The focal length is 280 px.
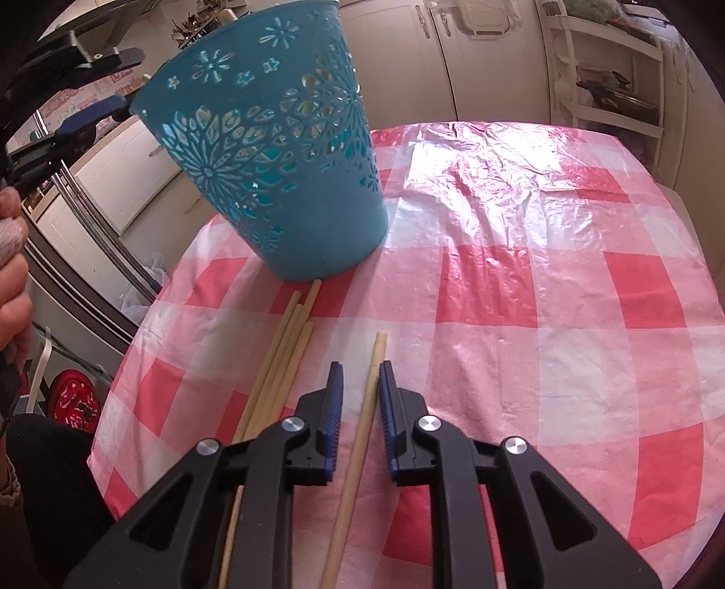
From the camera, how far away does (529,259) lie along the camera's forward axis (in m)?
0.141

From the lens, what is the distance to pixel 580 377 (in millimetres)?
95

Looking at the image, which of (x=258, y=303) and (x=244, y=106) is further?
(x=258, y=303)

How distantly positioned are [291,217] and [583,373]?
0.543 ft

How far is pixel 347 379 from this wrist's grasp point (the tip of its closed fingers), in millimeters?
10

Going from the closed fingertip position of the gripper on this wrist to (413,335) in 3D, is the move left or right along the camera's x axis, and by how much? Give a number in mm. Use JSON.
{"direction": "right", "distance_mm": 25}

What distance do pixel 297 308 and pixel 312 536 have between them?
0.428ft

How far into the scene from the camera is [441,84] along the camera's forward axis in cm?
73.8

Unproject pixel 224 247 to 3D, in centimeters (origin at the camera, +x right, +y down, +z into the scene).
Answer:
(-14.0, -5.7, 25.6)

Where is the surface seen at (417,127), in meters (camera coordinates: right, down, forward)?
(0.068, -0.219, 0.292)

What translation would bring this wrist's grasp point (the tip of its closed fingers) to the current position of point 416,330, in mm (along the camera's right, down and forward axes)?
(26, -23, 11)

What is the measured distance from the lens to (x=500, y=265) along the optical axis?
14.6 centimetres

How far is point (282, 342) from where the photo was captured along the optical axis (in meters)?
0.160

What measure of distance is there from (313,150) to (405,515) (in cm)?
16.5

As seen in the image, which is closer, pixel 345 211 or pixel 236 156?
pixel 236 156

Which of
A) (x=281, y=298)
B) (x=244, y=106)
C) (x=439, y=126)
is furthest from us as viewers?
(x=439, y=126)

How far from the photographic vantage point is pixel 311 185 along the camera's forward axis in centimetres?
12.8

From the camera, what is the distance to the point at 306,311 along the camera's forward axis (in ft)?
0.552

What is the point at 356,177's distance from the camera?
0.467ft

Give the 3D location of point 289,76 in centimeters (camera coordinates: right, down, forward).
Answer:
(-3.0, -9.3, 8.3)

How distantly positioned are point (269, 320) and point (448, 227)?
5.29 inches

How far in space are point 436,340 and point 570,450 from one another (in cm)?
8.4

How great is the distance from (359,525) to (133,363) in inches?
9.75

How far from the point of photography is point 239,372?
158mm

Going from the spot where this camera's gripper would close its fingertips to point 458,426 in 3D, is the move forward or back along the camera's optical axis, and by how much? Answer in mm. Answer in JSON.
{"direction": "back", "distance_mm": 24}

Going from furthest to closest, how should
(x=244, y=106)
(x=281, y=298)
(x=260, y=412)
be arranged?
(x=281, y=298)
(x=260, y=412)
(x=244, y=106)

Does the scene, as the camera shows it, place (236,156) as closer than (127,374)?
Yes
